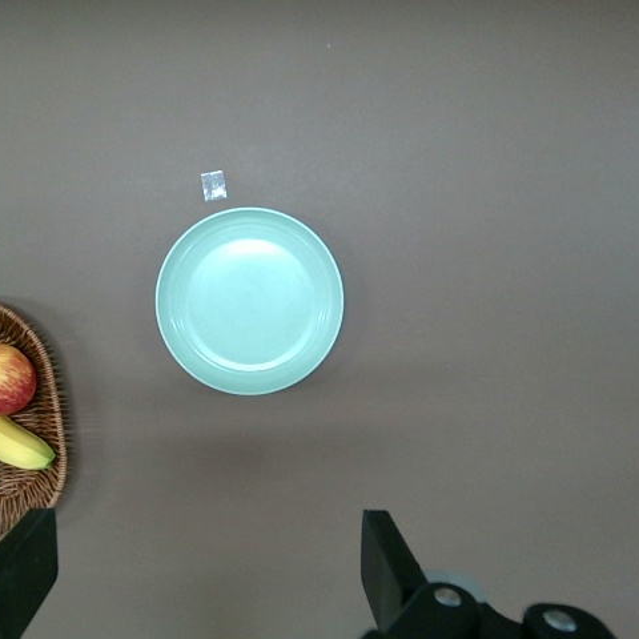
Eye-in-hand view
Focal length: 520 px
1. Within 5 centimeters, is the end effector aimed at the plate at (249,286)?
no
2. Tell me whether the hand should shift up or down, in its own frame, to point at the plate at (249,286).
up
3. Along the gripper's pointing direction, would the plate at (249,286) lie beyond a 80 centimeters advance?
no
